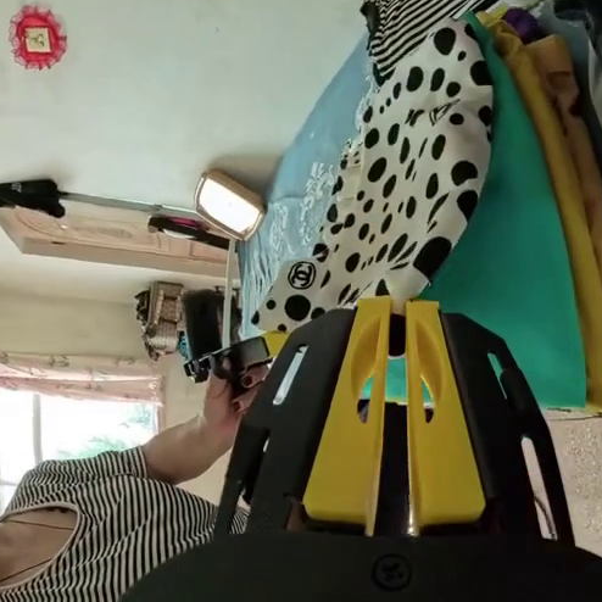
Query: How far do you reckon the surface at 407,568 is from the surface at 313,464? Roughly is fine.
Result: 3 cm.
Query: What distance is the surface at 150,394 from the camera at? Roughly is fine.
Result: 315 cm.
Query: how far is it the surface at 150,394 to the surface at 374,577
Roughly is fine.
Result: 354 cm.
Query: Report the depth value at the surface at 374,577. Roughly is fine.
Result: 4 cm.
